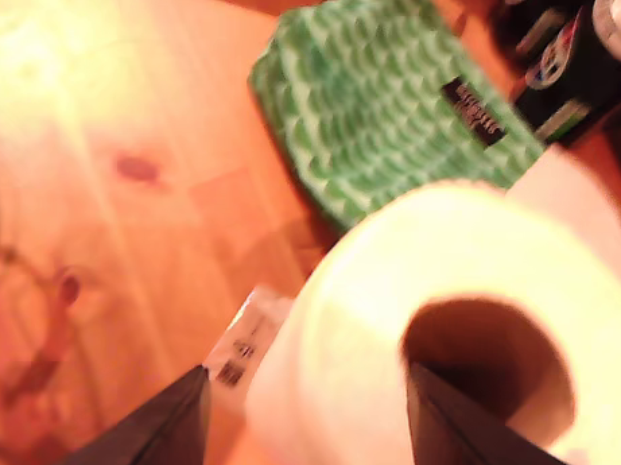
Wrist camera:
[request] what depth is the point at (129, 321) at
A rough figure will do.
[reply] about 36 centimetres
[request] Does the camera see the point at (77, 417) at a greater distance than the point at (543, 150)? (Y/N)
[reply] N
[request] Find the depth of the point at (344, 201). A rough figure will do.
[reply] about 36 centimetres
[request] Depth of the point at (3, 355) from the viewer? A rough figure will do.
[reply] about 34 centimetres
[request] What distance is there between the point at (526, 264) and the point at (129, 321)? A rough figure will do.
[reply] about 26 centimetres
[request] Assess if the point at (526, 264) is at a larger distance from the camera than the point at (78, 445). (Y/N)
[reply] N
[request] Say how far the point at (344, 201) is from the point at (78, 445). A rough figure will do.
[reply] about 20 centimetres
